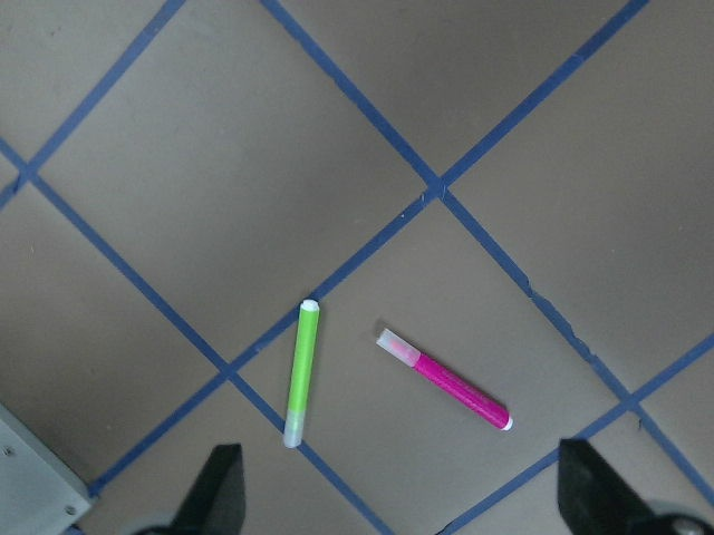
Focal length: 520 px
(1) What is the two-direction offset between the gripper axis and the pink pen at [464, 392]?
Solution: Shift 7.3cm to the right and 7.2cm down.
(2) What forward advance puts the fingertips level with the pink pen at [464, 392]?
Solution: 25.4cm ahead.
